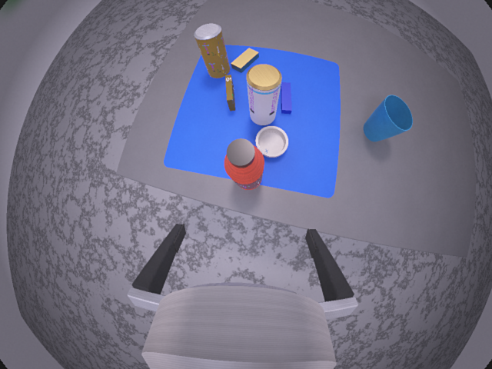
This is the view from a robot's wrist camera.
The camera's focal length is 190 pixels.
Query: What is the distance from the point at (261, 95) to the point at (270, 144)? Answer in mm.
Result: 119 mm
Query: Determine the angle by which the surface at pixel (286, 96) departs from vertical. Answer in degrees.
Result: 89°
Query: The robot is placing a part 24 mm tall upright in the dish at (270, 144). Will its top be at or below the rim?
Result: No
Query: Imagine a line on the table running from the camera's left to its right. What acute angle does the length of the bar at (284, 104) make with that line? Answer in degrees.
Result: 87°
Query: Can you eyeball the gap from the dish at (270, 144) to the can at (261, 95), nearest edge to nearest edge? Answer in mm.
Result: 11 mm
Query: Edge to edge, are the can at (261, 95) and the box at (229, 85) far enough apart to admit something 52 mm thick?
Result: No
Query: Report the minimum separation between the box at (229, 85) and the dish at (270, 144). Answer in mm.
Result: 76 mm
